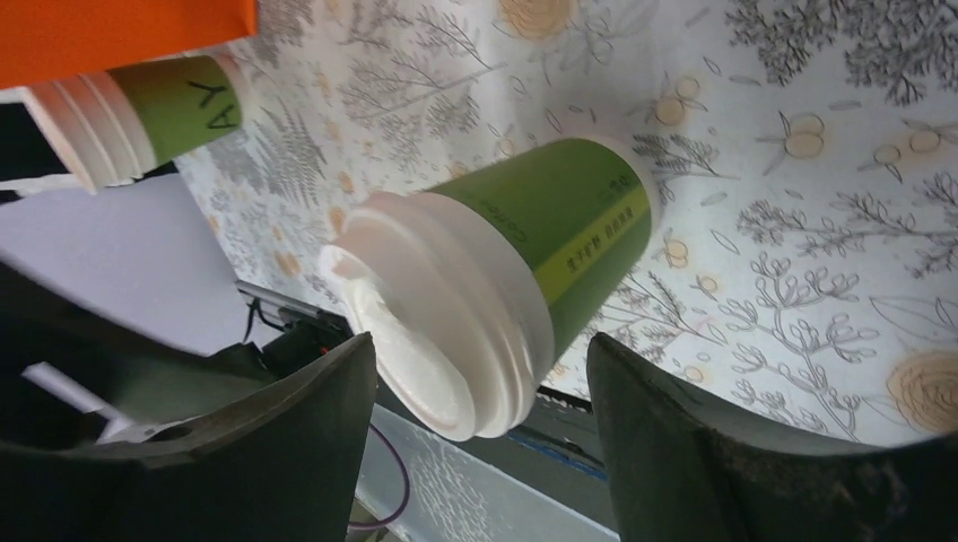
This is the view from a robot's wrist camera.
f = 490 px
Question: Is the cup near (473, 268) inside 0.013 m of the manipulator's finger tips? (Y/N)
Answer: N

